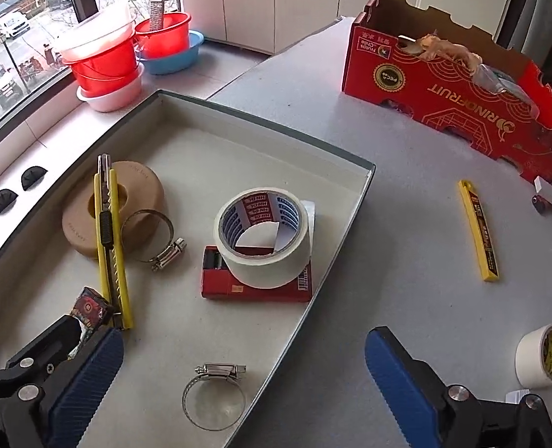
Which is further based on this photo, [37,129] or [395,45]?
[37,129]

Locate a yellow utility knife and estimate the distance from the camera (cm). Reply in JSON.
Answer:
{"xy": [109, 241], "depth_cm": 17.3}

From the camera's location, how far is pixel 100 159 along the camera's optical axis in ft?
0.624

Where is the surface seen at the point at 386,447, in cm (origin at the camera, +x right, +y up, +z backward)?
(7.3, -13.5, -14.1)

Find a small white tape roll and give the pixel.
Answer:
(541,355)

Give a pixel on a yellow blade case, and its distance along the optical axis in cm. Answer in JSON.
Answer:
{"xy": [478, 229], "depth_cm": 22.1}

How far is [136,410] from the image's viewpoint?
0.466 ft

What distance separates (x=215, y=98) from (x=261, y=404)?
288 millimetres

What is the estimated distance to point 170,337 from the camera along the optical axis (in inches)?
6.64

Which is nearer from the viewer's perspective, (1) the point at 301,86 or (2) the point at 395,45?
(2) the point at 395,45

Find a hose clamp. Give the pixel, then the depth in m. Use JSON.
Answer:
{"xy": [148, 236], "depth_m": 0.200}

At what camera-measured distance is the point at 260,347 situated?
0.171 metres

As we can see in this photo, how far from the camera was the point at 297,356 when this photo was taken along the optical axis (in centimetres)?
17.2

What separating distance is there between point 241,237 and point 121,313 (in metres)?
0.096

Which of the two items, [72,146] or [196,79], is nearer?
[72,146]

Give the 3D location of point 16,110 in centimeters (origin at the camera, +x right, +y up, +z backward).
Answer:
(-114.1, 54.6, -92.7)

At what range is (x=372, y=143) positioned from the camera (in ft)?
0.910

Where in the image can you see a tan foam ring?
(140, 195)

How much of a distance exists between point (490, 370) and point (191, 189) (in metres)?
0.271

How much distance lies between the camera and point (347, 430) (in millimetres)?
148

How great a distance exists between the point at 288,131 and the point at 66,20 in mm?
1507

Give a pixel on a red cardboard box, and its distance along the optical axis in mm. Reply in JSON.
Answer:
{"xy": [458, 93], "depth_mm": 251}

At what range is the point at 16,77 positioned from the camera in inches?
35.55
